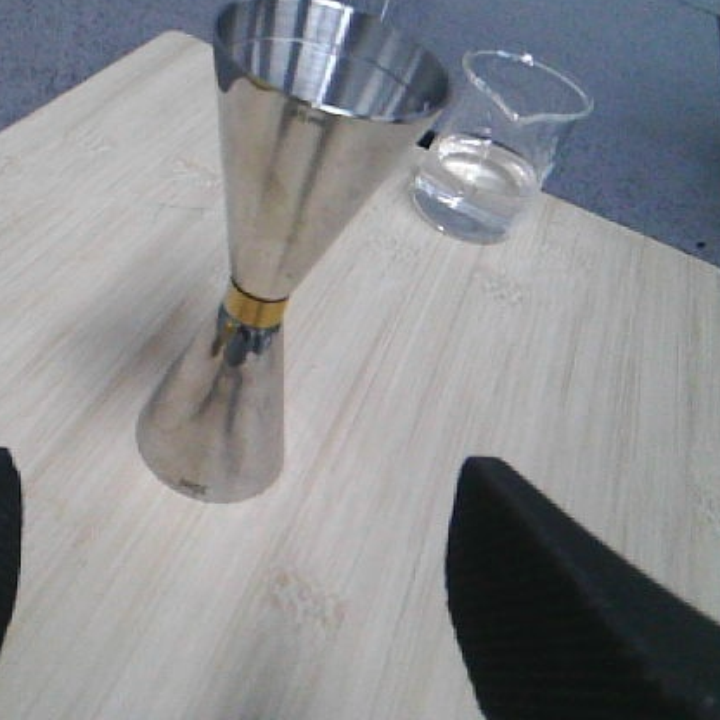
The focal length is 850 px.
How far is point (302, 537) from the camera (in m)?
0.214
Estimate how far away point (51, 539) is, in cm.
19.7
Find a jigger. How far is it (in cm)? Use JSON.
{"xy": [314, 127], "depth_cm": 14.8}
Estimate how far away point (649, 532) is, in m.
0.243
